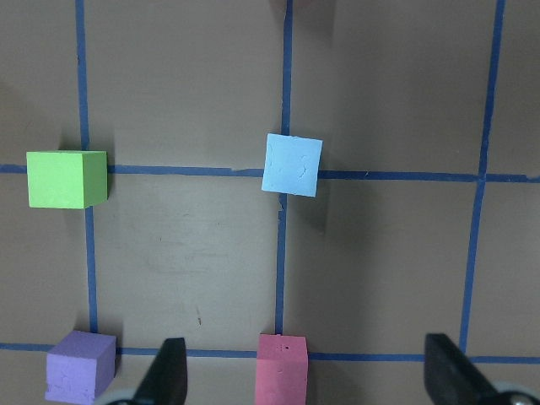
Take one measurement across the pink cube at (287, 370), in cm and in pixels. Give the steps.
Physical span ≈ 5.8 cm
Edge pixels: (257, 369), (307, 371)
Span in pixels = sqrt((307 - 257)^2 + (371 - 369)^2) = 50 px
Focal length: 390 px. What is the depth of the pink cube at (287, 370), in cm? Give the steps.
Depth = focal length * physical span / span in pixels = 390 * 5.8 / 50 = 45.2 cm
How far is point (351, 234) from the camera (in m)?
0.48
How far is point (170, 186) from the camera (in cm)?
47.8
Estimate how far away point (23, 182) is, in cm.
47.9
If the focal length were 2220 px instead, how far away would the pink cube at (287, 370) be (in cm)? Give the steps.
Depth = focal length * physical span / span in pixels = 2220 * 5.8 / 50 = 257.5 cm
